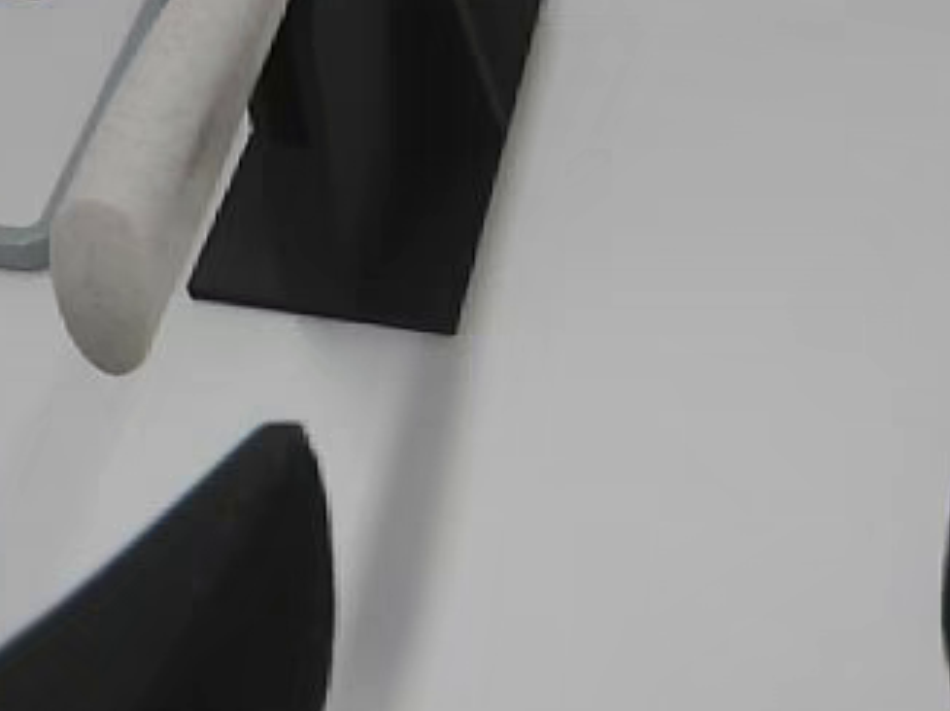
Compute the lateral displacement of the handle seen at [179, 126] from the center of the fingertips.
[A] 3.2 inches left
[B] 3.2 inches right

[A]

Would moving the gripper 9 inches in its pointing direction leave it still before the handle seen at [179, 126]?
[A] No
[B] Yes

[A]

